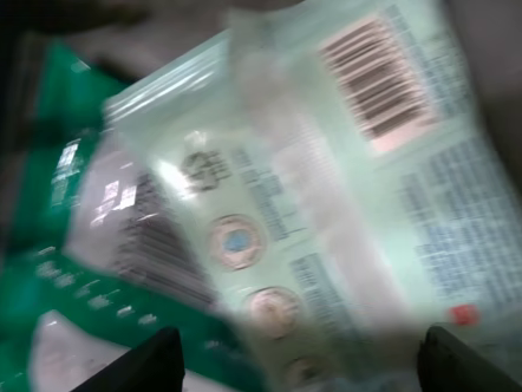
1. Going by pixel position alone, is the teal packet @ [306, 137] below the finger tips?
No.
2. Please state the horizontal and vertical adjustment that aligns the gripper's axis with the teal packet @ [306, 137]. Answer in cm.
The gripper should go 0.2 centimeters to the right and 4.9 centimeters up.
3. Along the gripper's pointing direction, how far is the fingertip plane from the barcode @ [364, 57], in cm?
Estimated 2.3 centimeters.
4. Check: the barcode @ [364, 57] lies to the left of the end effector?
No.
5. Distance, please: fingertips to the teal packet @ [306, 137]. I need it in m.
I'd put it at 0.052 meters.
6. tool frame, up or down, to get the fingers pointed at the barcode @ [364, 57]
In the gripper frame, the vertical direction toward the barcode @ [364, 57] is up.
